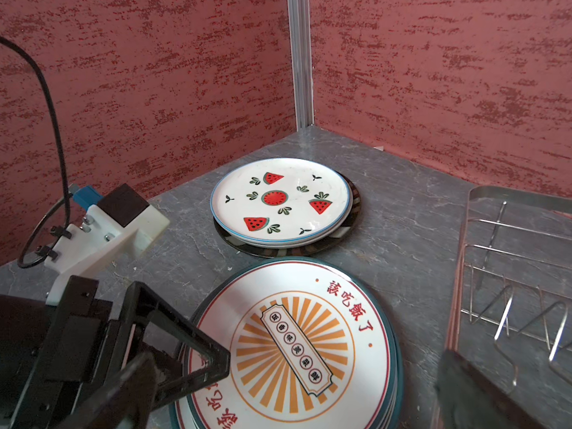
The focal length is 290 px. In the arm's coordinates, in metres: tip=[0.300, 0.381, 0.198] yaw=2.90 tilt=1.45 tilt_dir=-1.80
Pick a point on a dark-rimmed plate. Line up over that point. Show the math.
Dark-rimmed plate: pixel (354, 219)
Going straight down, the gripper lands: below the picture
Error right in the picture ~ 0.076 m
Error up in the picture ~ 0.269 m
Picture right, in the arm's axes = (cos(yaw), sin(yaw)) = (cos(2.90), sin(2.90)) = (-0.971, 0.239)
Picture up, in the arm's axes = (-sin(yaw), cos(yaw)) = (-0.239, -0.971)
Move = error right * picture right + error up * picture up = 0.076 * (-0.971, 0.239) + 0.269 * (-0.239, -0.971) = (-0.138, -0.243) m
Target = tip + move = (0.300, 0.381) + (-0.138, -0.243) = (0.162, 0.138) m
Distance to move = sqrt((-0.138)**2 + (-0.243)**2) = 0.279 m
Lined up already (within 0.02 m)? 0.279 >= 0.02, so no
